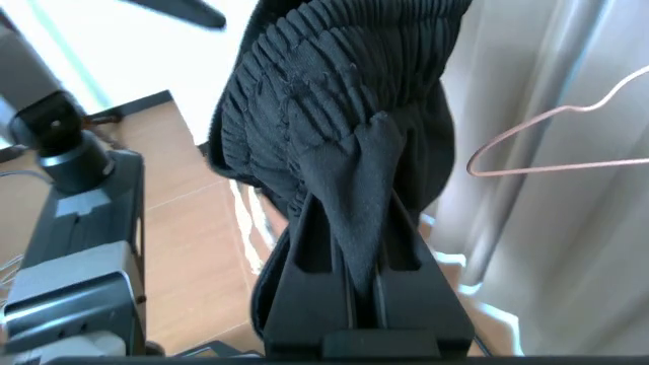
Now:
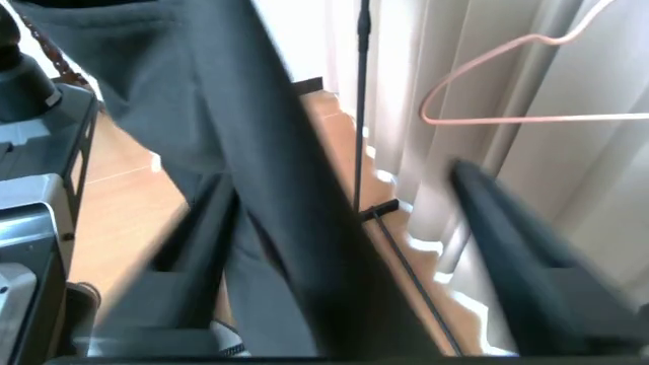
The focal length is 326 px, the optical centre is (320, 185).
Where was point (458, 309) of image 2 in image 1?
[488, 320]
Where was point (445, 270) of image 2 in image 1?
[470, 281]
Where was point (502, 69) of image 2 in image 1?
[513, 92]
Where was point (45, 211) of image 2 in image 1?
[121, 278]
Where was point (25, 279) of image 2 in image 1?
[116, 345]
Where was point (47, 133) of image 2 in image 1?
[108, 201]
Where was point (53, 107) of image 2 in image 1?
[109, 176]
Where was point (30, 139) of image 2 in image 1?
[94, 208]
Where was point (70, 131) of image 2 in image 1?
[127, 197]
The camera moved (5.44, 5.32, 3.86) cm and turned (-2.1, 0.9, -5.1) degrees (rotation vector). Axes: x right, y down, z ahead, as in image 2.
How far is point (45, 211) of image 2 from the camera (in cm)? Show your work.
Match in image 1: (121, 278)
Lens distortion: small
With the camera's turn undone = (121, 278) rotated by (2.1, -0.9, 5.1) degrees = (109, 248)
Shift in x = 109 − 45 = 64 px
Pixels from centre = 109 − 320 = -211 px
Depth = (focal length × move right − pixels from centre × move ahead) ÷ shift = (326 × 5.44 − (-211) × 3.86) ÷ 64 = (1773.44 − (-814.46)) ÷ 64 = 2587.9 ÷ 64 = 40.4 cm
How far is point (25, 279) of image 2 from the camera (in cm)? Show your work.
Match in image 1: (116, 345)
Lens distortion: small
With the camera's turn undone = (116, 345) rotated by (2.1, -0.9, 5.1) degrees = (99, 313)
Shift in x = 99 − 25 = 74 px
Pixels from centre = 99 − 320 = -221 px
Depth = (focal length × move right − pixels from centre × move ahead) ÷ shift = (326 × 5.44 − (-221) × 3.86) ÷ 74 = (1773.44 − (-853.06)) ÷ 74 = 2626.5 ÷ 74 = 35.5 cm
